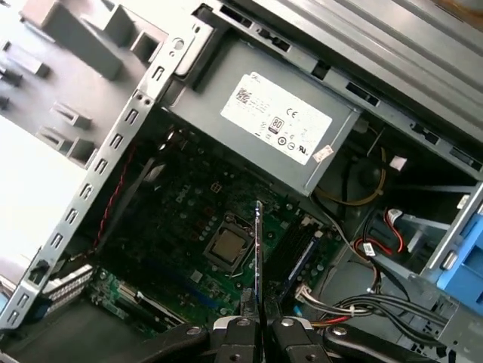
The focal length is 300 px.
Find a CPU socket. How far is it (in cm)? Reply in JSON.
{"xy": [232, 241], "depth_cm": 37.4}
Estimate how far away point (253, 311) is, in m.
0.14
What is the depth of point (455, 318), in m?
0.23
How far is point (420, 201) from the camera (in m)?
0.30
